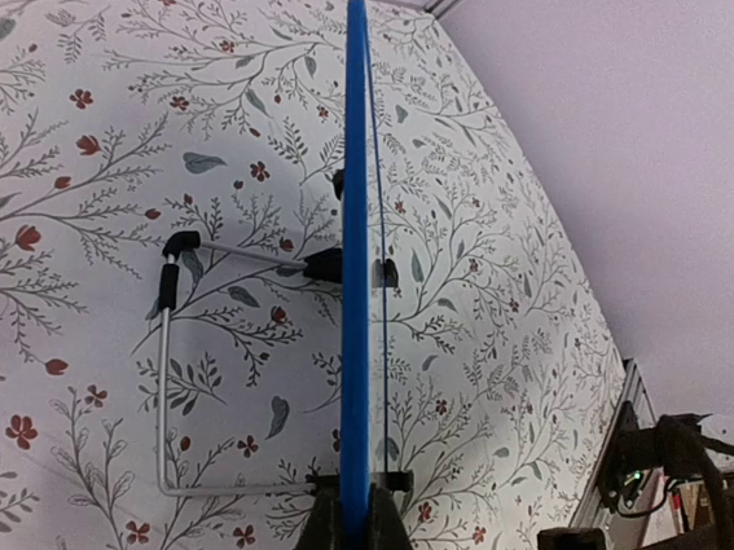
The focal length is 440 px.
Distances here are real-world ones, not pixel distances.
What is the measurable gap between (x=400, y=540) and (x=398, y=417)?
25.7cm

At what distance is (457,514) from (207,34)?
0.460m

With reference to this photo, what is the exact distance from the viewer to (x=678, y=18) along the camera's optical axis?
467 mm

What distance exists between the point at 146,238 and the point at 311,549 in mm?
227

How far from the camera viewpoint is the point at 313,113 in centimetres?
37.7

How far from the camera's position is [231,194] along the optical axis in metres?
0.294

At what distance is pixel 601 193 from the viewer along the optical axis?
2.126ft

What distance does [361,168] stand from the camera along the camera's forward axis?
0.104 metres

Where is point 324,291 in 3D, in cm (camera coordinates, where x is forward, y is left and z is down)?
(31.7, 3.1, 1.2)

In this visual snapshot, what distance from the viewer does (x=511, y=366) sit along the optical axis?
17.21 inches

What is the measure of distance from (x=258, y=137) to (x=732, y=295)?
729 millimetres

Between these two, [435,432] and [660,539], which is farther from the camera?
[660,539]

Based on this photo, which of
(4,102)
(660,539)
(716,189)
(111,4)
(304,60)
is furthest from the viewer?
(660,539)

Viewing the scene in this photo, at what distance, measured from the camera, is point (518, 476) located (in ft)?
1.267

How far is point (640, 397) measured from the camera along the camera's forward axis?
2.218 feet

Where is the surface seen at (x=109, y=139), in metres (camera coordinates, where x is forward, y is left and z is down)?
(0.245, 0.167, -0.090)

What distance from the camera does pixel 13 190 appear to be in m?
0.195

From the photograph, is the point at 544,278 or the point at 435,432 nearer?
the point at 435,432

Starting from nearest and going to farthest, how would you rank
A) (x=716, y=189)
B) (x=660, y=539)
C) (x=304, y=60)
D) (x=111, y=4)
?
1. (x=111, y=4)
2. (x=304, y=60)
3. (x=716, y=189)
4. (x=660, y=539)

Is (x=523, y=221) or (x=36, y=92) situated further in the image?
(x=523, y=221)

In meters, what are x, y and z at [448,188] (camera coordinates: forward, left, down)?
(0.472, -0.089, -0.095)

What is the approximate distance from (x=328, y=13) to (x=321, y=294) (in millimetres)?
354

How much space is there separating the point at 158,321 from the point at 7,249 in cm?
9.9
